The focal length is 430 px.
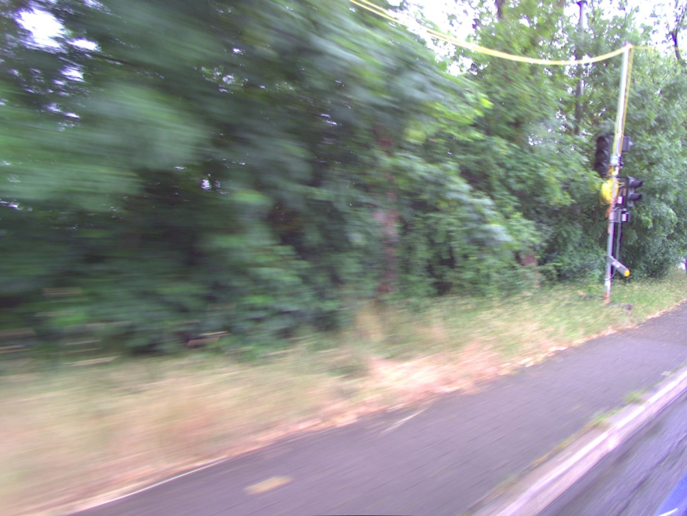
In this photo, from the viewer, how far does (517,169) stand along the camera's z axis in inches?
309

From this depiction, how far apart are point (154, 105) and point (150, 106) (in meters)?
0.29

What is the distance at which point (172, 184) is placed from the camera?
217 inches

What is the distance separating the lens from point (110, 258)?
4.42m

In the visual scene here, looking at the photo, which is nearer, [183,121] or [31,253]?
[183,121]

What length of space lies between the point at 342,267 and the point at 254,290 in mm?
1203

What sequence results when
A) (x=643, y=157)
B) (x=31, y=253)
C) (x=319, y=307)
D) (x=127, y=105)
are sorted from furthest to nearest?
(x=643, y=157) → (x=319, y=307) → (x=31, y=253) → (x=127, y=105)

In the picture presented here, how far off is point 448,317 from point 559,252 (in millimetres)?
6194

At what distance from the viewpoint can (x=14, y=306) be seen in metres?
4.09

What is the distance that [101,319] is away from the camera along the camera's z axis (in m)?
3.90

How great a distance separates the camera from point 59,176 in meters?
2.50

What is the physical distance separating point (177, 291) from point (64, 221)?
1.18 meters

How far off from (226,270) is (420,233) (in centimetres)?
335

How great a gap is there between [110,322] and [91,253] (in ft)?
2.30

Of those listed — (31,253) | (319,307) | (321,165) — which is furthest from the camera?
(321,165)

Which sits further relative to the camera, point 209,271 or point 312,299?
point 312,299

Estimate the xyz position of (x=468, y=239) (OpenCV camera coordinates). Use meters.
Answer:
(1.62, -0.23, 5.45)

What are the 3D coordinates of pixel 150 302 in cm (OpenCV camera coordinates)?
(-186, 41, 422)

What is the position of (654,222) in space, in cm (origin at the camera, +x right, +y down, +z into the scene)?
(1056, -118, 1394)

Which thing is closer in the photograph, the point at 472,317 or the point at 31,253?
the point at 31,253

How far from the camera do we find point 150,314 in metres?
4.20

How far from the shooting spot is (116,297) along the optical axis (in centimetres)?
397

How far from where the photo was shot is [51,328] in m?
4.05
